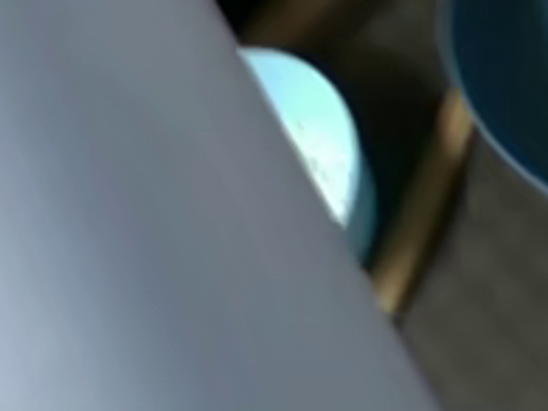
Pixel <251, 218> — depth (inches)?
3.1 in

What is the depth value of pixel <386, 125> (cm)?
40.1 cm

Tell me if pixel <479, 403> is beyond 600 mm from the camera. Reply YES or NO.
NO

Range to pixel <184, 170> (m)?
0.076 m

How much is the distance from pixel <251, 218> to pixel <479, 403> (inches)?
11.2 in

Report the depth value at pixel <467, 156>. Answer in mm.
379 mm

